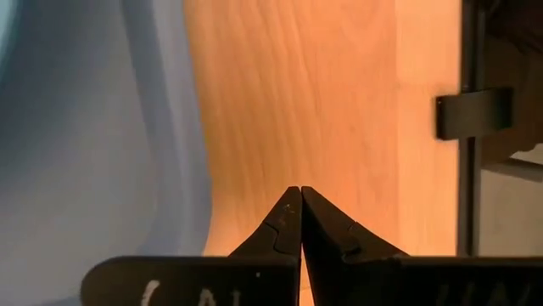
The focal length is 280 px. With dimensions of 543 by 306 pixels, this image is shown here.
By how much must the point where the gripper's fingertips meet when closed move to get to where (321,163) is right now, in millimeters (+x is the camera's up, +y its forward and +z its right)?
(15, 28, 13)

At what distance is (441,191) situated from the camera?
0.162 m

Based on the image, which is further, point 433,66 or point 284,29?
point 433,66

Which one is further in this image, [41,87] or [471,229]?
[471,229]

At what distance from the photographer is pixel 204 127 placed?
120 millimetres

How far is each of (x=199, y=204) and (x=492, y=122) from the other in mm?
173

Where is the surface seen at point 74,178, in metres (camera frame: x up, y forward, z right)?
(-0.009, 0.106, -0.078)

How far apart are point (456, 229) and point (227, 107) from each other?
156 mm

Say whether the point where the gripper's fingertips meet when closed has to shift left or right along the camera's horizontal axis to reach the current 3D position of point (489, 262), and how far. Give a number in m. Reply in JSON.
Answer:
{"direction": "right", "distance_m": 0.018}

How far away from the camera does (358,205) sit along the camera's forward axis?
145 millimetres

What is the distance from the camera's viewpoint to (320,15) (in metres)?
0.133

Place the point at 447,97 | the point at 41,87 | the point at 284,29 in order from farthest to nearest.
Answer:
the point at 447,97 > the point at 284,29 > the point at 41,87

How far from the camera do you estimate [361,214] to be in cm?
14.6

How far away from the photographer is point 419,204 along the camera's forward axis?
15.7 cm

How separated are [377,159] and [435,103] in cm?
5.0

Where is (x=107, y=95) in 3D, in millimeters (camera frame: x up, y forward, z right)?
(24, 108, -66)

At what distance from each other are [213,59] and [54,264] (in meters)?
0.103

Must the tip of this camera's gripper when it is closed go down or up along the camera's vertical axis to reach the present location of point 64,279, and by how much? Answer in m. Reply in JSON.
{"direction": "down", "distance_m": 0.029}

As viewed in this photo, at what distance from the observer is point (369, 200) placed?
14.7cm

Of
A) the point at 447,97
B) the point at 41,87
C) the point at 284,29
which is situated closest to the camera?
the point at 41,87

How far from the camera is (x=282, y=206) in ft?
0.281

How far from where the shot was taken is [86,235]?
10.8cm

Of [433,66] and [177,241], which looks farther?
[433,66]

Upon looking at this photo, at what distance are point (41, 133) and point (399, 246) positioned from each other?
0.177 metres

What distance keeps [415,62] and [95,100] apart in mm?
158

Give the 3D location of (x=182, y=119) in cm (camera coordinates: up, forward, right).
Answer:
(1.6, 11.7, -3.9)

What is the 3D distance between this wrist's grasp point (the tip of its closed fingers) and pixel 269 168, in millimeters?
27
